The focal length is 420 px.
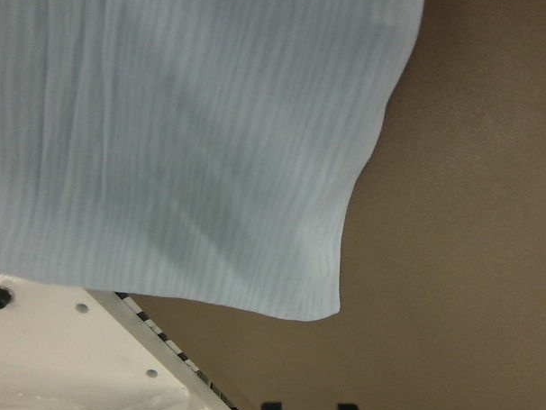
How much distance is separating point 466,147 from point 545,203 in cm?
5.8

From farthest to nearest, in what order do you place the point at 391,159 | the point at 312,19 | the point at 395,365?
the point at 395,365, the point at 391,159, the point at 312,19

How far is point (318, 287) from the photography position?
0.793ft

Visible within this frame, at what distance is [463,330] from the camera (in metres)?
0.259

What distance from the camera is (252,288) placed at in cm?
24.2

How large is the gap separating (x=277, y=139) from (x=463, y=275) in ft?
0.447

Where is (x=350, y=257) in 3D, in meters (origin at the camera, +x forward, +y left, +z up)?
(0.236, -0.044, -0.030)

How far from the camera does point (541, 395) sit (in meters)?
0.286

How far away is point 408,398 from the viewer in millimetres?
289

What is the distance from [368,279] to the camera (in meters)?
0.243

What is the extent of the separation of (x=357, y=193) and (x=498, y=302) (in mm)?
116

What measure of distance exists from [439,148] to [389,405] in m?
0.189

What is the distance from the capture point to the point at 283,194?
20.9 cm

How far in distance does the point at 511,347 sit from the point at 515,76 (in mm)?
173

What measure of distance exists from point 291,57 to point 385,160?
69 mm

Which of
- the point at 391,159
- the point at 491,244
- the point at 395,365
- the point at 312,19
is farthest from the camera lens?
the point at 395,365

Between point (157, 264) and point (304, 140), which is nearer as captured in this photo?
point (304, 140)

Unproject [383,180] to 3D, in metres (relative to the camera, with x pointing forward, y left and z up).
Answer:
(0.214, -0.057, 0.012)

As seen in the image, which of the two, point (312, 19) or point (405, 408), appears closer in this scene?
point (312, 19)

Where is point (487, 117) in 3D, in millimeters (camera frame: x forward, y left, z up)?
(198, -102, 42)

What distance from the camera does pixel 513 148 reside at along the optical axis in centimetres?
20.4

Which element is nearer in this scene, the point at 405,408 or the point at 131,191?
the point at 131,191

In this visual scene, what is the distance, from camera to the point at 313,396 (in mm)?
291
